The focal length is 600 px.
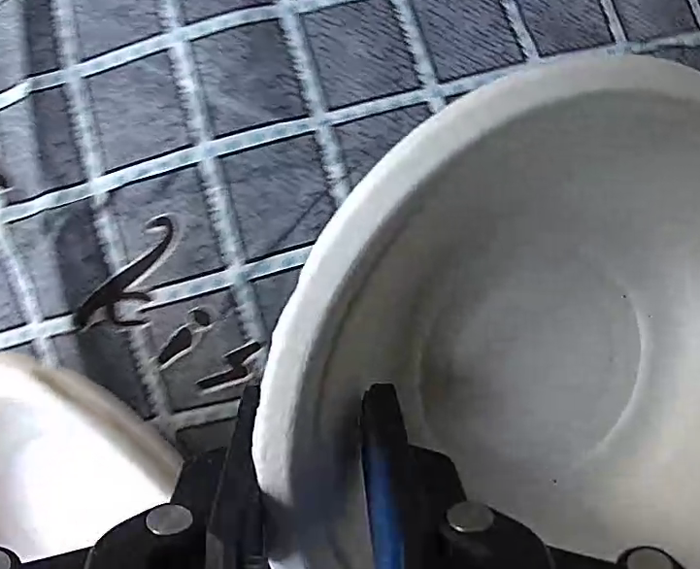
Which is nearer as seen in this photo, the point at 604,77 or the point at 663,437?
the point at 604,77

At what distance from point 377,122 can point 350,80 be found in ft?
0.055

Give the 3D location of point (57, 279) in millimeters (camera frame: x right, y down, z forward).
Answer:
(-97, -1, 182)

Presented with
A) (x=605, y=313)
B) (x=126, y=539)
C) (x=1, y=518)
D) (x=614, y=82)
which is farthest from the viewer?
(x=1, y=518)

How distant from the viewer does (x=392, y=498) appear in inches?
3.31

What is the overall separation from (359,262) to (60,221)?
0.131 meters

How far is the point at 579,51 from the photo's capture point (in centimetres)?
19.4

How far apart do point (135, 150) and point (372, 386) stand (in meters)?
0.117

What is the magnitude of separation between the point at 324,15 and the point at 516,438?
0.473ft

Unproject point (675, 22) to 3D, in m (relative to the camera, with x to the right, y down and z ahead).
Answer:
(0.133, -0.103, 0.198)

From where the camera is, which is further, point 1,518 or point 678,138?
point 1,518

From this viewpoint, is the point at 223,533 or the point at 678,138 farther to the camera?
the point at 678,138

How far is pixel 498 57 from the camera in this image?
19.2 centimetres

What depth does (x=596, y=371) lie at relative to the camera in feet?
0.451

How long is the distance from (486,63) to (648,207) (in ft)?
0.314

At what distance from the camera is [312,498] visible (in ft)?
0.334

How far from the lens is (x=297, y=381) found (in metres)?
0.096

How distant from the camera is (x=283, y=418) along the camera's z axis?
0.314 feet

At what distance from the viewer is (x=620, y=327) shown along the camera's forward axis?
0.135 m

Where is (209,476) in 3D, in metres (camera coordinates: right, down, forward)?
(-0.022, 0.031, 0.090)

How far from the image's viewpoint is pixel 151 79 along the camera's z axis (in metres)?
0.181

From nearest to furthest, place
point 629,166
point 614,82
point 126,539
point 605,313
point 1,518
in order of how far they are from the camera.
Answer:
point 126,539
point 614,82
point 629,166
point 605,313
point 1,518

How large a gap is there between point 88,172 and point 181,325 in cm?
6.0
